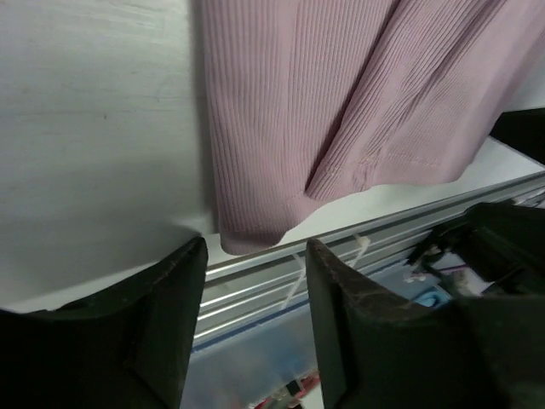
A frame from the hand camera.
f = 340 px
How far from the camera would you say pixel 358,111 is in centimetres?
13 centimeters.

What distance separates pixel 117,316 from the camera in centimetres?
6 centimeters.

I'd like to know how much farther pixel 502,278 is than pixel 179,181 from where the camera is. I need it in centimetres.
27 centimeters.

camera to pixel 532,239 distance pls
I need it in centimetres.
17 centimeters.

